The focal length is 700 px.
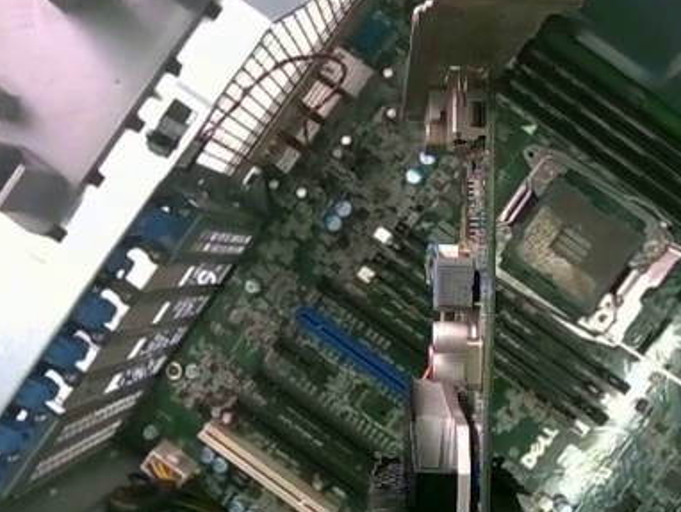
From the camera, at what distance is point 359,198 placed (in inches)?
15.23

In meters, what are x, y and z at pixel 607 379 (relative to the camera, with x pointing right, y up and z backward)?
(0.144, -0.066, -0.365)

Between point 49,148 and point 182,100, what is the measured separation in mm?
216

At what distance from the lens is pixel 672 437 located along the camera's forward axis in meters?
0.363

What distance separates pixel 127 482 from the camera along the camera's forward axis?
0.378m

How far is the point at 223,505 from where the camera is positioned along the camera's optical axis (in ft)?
1.295

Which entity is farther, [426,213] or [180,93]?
[426,213]

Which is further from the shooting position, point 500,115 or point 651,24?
point 500,115

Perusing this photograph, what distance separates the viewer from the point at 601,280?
1.203ft

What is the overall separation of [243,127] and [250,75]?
0.070 meters

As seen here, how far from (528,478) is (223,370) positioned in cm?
17.9

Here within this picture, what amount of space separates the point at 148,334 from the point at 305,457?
11.2 cm

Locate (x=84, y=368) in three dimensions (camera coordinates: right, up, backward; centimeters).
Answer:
(-10.3, -4.6, -29.4)

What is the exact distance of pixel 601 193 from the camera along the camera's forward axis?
0.368 meters

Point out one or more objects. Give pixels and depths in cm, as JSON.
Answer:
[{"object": "processor socket", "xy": [589, 238], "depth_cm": 36.8}]

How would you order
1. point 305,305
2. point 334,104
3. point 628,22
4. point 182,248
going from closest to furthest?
point 182,248 < point 628,22 < point 334,104 < point 305,305

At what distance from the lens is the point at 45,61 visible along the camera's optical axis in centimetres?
42.7

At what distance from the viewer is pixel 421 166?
382 mm
